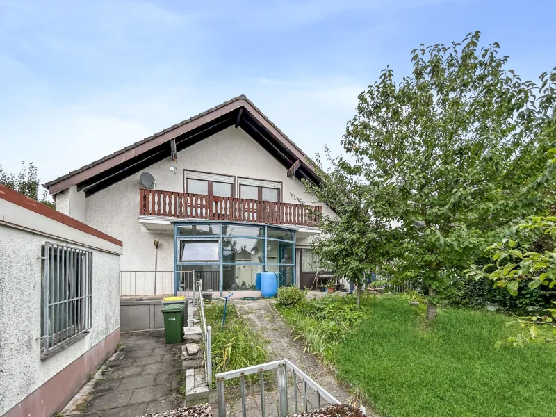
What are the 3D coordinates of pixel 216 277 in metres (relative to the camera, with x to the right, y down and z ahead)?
(-2.22, 2.49, 10.17)

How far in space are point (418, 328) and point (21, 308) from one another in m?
6.90

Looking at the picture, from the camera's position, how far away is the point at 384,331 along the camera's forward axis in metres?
6.08

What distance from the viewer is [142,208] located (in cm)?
1000

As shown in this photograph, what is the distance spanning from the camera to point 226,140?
12.8 metres

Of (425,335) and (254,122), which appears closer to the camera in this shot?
(425,335)

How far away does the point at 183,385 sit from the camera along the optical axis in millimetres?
4738

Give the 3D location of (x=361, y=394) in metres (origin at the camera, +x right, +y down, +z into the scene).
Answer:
(1.22, 2.73, 4.14)

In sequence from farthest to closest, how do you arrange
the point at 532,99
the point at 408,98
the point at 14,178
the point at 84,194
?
the point at 14,178 > the point at 84,194 > the point at 408,98 > the point at 532,99

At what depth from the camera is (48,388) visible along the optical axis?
362 cm

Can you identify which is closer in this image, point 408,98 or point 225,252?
point 408,98

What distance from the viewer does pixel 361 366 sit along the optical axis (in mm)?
4738

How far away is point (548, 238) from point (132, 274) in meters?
13.1

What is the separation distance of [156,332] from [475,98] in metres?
10.3

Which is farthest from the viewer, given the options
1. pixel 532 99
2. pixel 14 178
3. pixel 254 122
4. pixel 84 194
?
pixel 14 178

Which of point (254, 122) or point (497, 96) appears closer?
point (497, 96)

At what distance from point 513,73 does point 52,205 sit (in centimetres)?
2699

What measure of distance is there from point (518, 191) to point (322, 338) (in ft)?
15.6

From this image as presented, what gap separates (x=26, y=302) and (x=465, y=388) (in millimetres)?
5827

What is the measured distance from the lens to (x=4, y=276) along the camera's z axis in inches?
112

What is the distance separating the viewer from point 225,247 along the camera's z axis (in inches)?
407

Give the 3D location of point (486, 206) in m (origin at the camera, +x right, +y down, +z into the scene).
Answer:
(3.87, -0.05, 5.25)

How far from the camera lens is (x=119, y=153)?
31.7 feet
